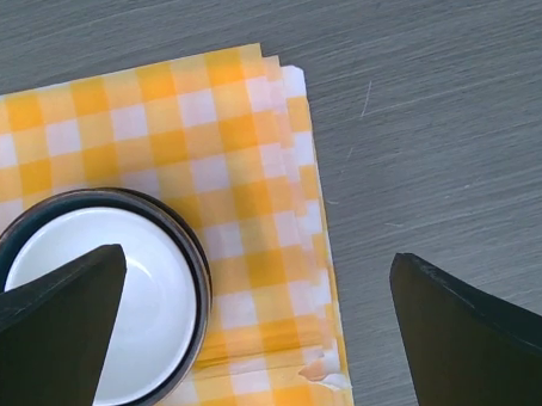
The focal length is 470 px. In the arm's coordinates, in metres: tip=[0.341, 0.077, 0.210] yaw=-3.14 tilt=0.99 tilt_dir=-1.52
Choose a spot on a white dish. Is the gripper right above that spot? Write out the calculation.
White dish: pixel (154, 327)
Where the gripper would land: (280, 263)
Gap right in the picture ≈ -0.075 m
Gap up in the picture ≈ -0.040 m
Picture right, in the arm's axes = (cos(yaw), sin(yaw)) = (cos(-3.14), sin(-3.14)) = (-1.000, -0.002)
Picture up, in the arm's axes = (-sin(yaw), cos(yaw)) = (0.002, -1.000)
Move = gap right × picture right + gap up × picture up = -0.075 × (-1.000, -0.002) + (-0.040) × (0.002, -1.000) = (0.075, 0.040) m
Target = tip + move = (0.341, 0.077) + (0.075, 0.040) = (0.416, 0.117) m
Length of the move = √(0.075² + 0.040²) = 0.085 m
Lined up (within 0.02 m)? 0.085 ≥ 0.02, so no
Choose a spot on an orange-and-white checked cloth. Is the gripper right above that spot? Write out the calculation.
Orange-and-white checked cloth: pixel (207, 133)
Where the gripper would land: (280, 263)
Gap right in the picture ≈ -0.055 m
Gap up in the picture ≈ 0.095 m
Picture right, in the arm's axes = (cos(yaw), sin(yaw)) = (cos(-3.14), sin(-3.14)) = (-1.000, -0.002)
Picture up, in the arm's axes = (-sin(yaw), cos(yaw)) = (0.002, -1.000)
Move = gap right × picture right + gap up × picture up = -0.055 × (-1.000, -0.002) + 0.095 × (0.002, -1.000) = (0.055, -0.095) m
Target = tip + move = (0.341, 0.077) + (0.055, -0.095) = (0.396, -0.018) m
Length of the move = √(0.055² + (-0.095)²) = 0.110 m
Lined up (within 0.02 m)? 0.110 ≥ 0.02, so no
